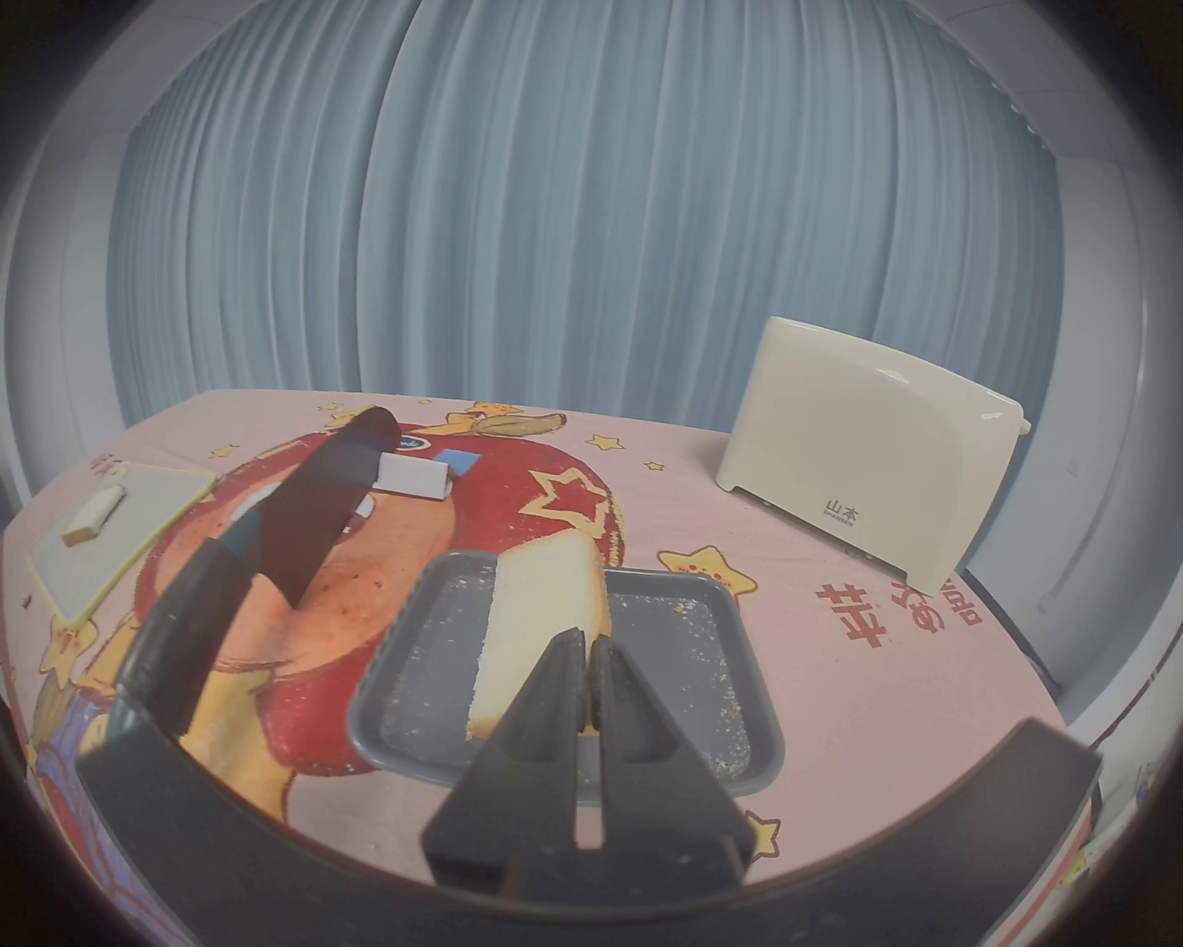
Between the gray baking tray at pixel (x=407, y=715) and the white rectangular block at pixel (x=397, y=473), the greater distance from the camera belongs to the white rectangular block.
